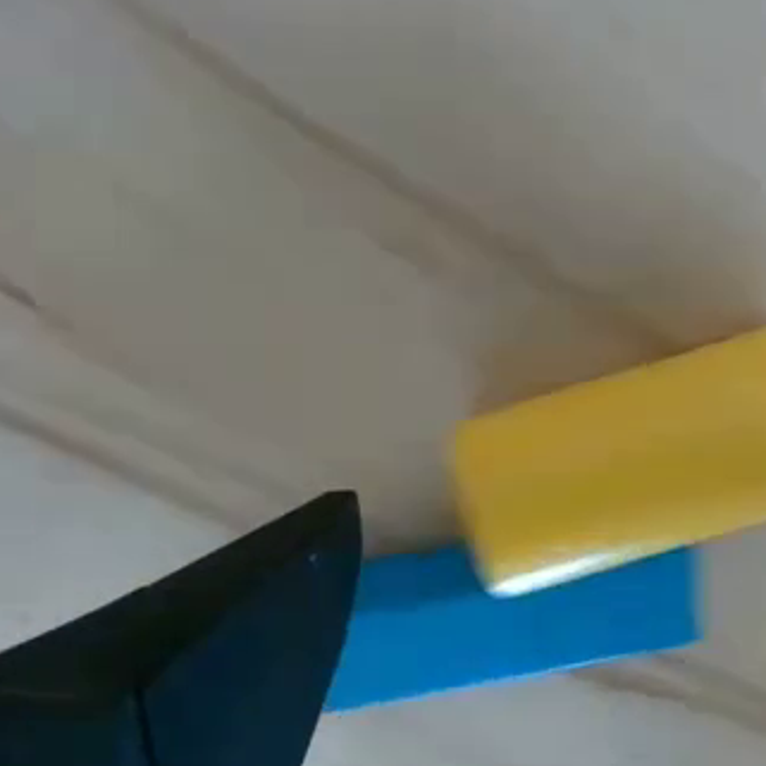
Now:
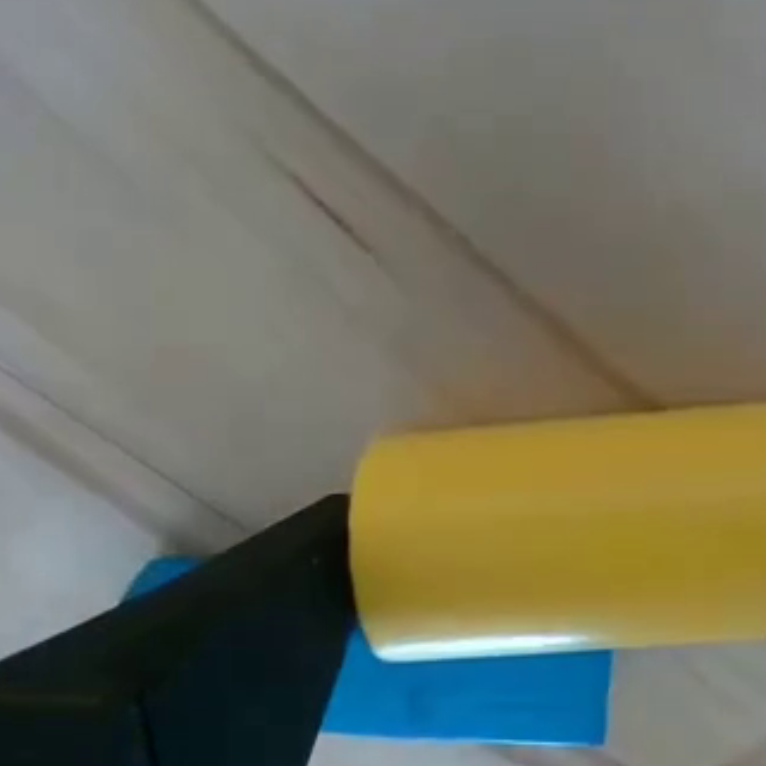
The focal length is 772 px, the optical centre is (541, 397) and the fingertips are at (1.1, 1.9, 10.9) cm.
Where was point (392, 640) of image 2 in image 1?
[504, 579]
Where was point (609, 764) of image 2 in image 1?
[704, 669]
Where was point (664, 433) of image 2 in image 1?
[683, 375]
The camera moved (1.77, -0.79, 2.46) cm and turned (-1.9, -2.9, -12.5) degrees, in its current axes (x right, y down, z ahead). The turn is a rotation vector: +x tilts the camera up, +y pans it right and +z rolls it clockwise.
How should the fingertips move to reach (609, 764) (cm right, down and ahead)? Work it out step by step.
Same point in image 1: (704, 669)
Lens distortion: small
With the camera's turn undone = (704, 669) rotated by (1.9, 2.9, 12.5) degrees = (683, 676)
Parallax in y = 676 − 764 = -88 px
Pixels from centre = 676 − 397 = 279 px
Depth = (focal length × move down − pixels from centre × move ahead) / parallax = (772 × (-0.79) − 279 × 2.46) / (-88) = (-609.88 − 686.34) / (-88) = -1296.22 / (-88) = 14.7 cm
Right of the camera = (x − centre x) × depth / focal length = (609 − 541) × 14.7 / 772 = 1.3 cm
Down from the camera = (y − centre y) × depth / focal length = (764 − 397) × 14.7 / 772 = 7.0 cm
Offset = (right, down, depth) − fingertips = (1.3, 7.0, 14.7) − (1.1, 1.9, 10.9) = (0.2, 5.1, 3.8) cm
Would closing now pinch that exact spot? no
